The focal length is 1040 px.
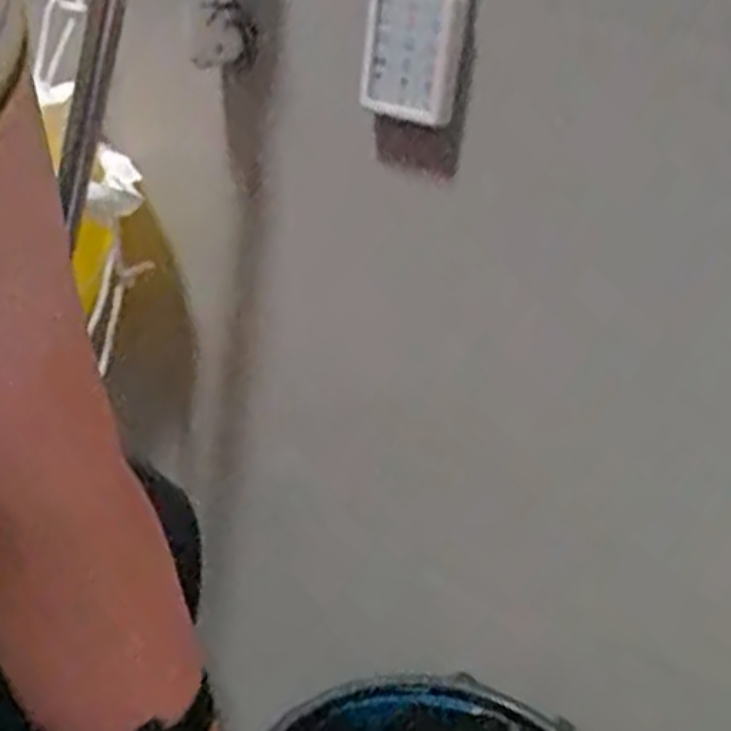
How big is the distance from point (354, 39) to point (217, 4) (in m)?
0.096

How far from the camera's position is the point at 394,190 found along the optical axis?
0.693 metres

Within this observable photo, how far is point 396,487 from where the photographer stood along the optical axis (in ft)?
2.911

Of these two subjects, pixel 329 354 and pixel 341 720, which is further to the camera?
pixel 329 354

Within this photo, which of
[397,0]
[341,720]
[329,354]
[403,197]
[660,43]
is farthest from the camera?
[329,354]

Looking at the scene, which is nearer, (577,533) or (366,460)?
(577,533)

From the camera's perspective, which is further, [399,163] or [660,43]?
[399,163]

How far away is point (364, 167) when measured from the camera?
0.692 meters

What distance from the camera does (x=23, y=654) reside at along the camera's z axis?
40.0 centimetres

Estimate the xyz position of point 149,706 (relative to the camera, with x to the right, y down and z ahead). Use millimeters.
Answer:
(-85, 134, 404)

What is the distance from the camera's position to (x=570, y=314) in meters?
0.635

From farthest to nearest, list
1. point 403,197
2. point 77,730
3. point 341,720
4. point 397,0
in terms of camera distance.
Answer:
point 341,720, point 403,197, point 397,0, point 77,730

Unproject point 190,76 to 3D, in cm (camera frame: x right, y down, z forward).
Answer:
(-11.9, -19.6, 70.2)

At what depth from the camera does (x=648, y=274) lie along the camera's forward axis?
53.6cm

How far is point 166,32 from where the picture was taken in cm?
70.1

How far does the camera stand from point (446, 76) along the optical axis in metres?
0.623

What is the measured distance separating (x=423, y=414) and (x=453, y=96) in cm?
29.0

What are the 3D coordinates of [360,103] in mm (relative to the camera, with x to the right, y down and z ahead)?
(-3, -169, 672)

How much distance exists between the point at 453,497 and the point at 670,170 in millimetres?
422

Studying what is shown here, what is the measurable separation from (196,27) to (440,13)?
17.5 centimetres

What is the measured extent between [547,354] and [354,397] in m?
0.244

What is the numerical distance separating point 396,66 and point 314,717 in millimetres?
487

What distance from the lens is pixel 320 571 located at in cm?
94.4
